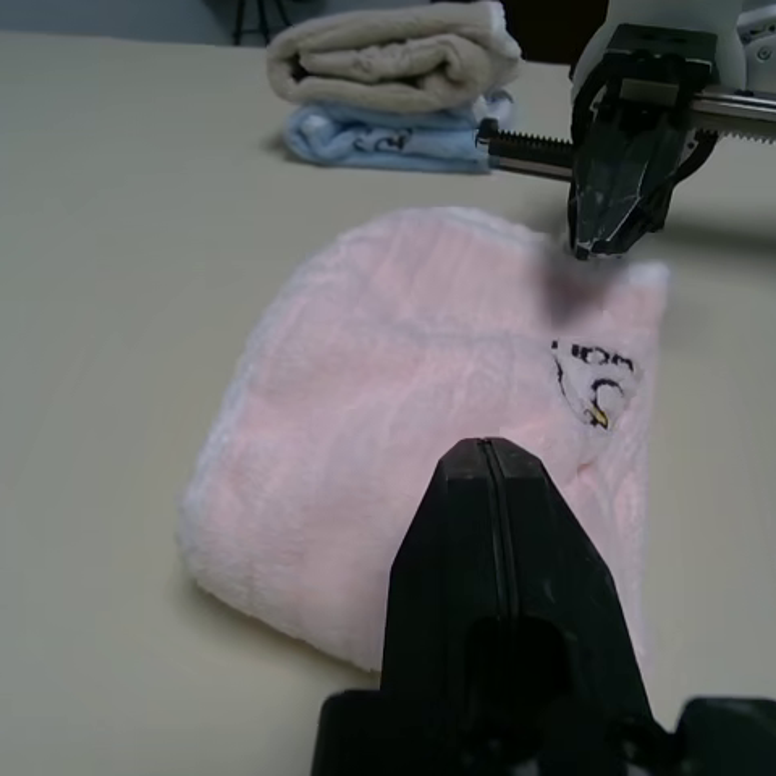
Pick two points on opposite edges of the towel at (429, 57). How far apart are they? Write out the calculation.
True size: about 17.4 cm
Opposite edges: (268, 73), (519, 49)
Apparent size = sqrt((519 - 268)^2 + (73 - 49)^2) = 252 px
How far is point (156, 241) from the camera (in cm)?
36.7
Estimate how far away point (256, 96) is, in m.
0.599
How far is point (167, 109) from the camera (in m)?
0.569
